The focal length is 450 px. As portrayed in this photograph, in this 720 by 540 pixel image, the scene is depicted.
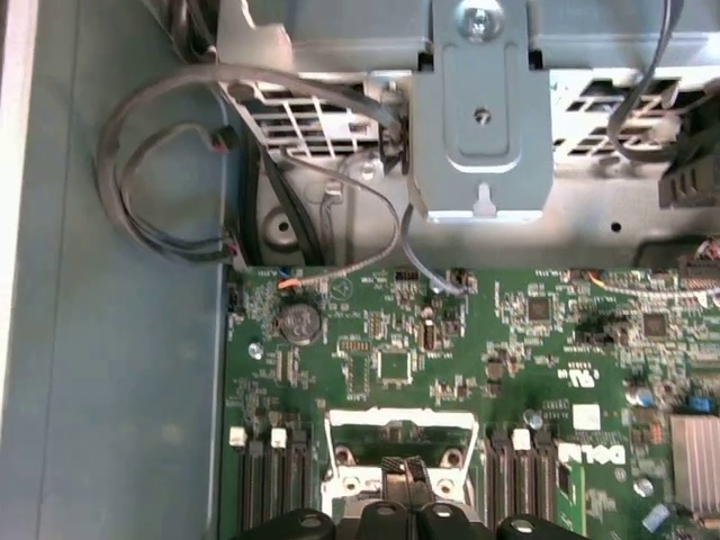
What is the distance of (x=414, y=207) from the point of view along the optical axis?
0.570ft

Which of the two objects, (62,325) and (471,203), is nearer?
(62,325)

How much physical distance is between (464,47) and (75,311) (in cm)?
15.3

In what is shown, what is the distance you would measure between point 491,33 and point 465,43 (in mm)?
10

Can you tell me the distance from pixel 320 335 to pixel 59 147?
0.145 meters

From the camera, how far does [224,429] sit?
23.0cm

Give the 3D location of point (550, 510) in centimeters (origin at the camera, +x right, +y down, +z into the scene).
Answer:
(9.2, 11.3, 21.2)

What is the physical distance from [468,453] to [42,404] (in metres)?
0.162

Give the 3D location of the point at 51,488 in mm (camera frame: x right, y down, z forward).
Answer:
(-81, 56, 115)

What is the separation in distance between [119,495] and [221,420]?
0.086 meters

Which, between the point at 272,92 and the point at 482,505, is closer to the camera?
the point at 272,92

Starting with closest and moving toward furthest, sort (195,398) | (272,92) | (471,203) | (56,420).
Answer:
(56,420) < (471,203) < (272,92) < (195,398)

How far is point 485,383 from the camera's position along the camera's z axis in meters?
0.226

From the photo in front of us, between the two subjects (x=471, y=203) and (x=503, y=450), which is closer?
(x=471, y=203)

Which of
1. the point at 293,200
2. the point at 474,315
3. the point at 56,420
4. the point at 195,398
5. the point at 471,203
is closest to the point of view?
the point at 56,420

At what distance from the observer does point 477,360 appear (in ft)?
0.745

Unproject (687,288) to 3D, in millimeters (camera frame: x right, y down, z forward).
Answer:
(167, 7, 224)

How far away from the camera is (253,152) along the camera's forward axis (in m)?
0.257

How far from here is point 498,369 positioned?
0.735 ft

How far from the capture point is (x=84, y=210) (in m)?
0.128

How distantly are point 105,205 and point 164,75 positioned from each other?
0.142ft

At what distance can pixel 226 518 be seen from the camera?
0.736 feet

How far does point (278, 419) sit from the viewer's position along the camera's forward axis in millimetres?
227
